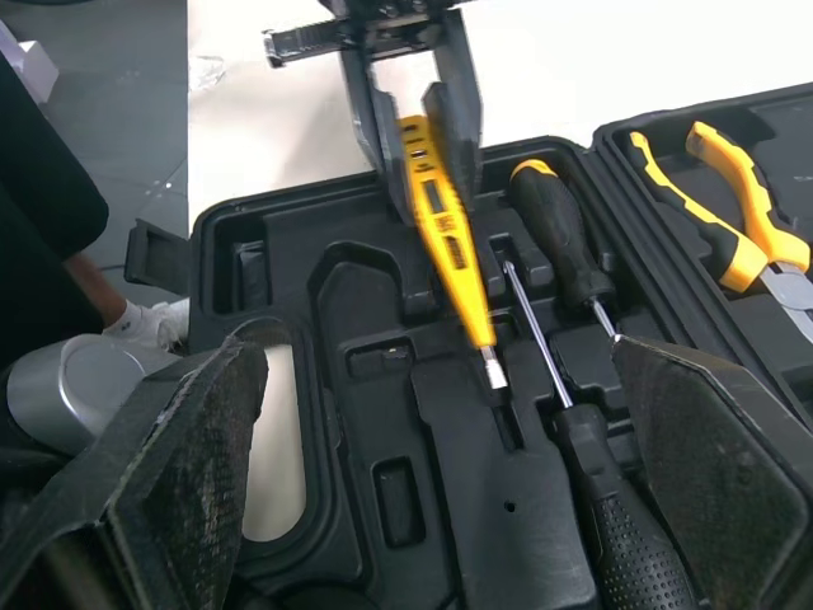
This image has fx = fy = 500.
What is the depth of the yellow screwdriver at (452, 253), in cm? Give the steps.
True size: about 1.6 cm
Edge pixels: (434, 260), (473, 245)
Size in pixels = sqrt((473 - 434)^2 + (260 - 245)^2) = 42 px
Distance from the camera = focal length * true size / size in pixels = 500 * 1.6 / 42 = 19.0 cm
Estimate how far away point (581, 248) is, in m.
0.213
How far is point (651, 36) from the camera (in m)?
0.340
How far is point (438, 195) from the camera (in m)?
0.204
